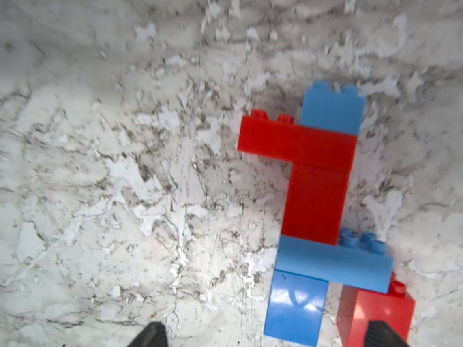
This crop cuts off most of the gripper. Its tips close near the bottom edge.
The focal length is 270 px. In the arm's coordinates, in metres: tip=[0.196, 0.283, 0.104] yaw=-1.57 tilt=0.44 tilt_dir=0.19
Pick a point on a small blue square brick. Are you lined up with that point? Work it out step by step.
Small blue square brick: pixel (299, 293)
Where the gripper would land: (268, 287)
Offset right in the image ≈ 0.015 m
Offset up in the image ≈ -0.002 m
Image right, in the arm's axes = (cos(yaw), sin(yaw)) = (cos(-1.57), sin(-1.57)) = (0.001, -1.000)
Image up, in the arm's axes = (-sin(yaw), cos(yaw)) = (1.000, 0.001)
Move = offset right × image right + offset up × image up = 0.015 × (0.001, -1.000) + (-0.002) × (1.000, 0.001) = (-0.002, -0.015) m
Goal = tip + move = (0.196, 0.283) + (-0.002, -0.015) = (0.194, 0.268) m
Distance to move = √((-0.002)² + (-0.015)²) = 0.015 m
Lined up (within 0.02 m)? 0.015 < 0.02, so yes
